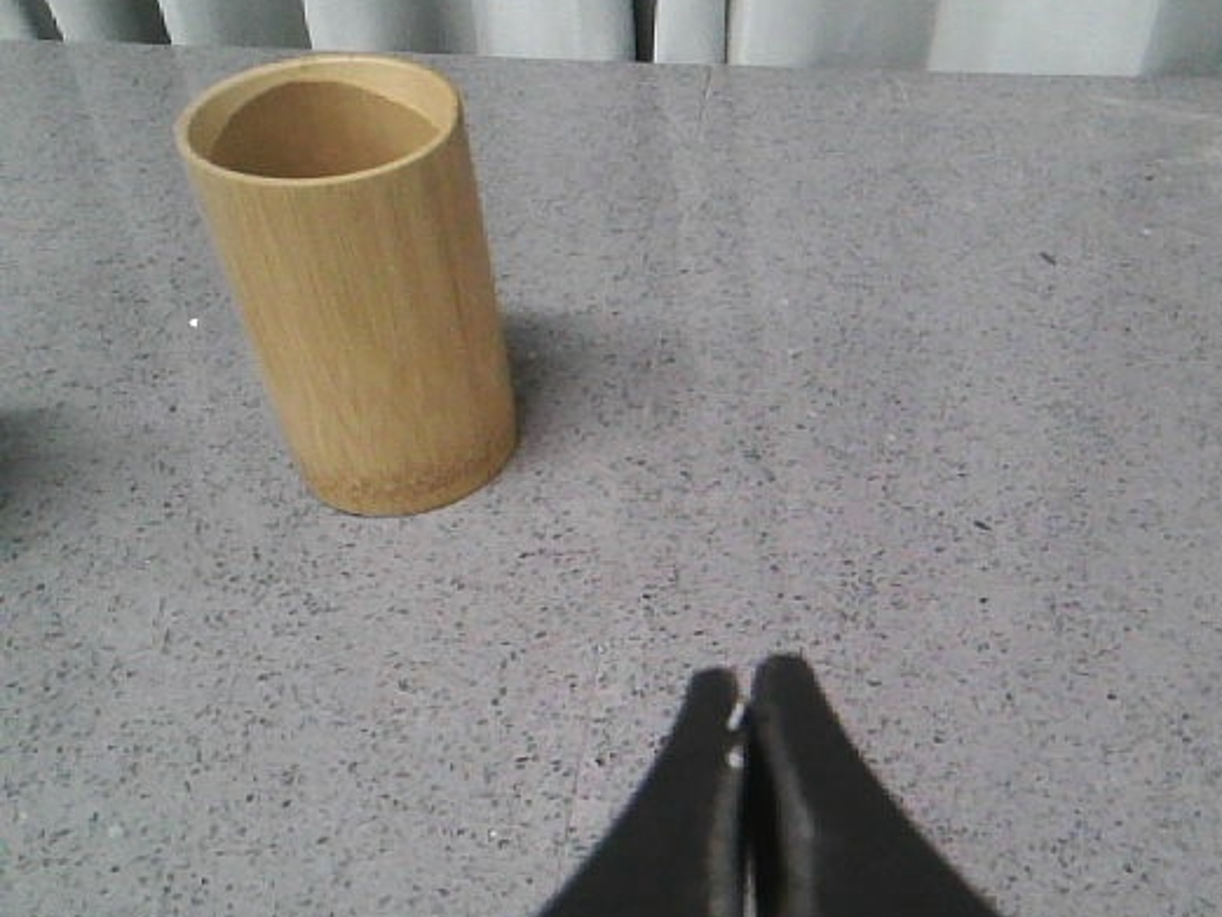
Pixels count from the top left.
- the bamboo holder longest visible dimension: 0.147 m
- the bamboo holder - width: 0.074 m
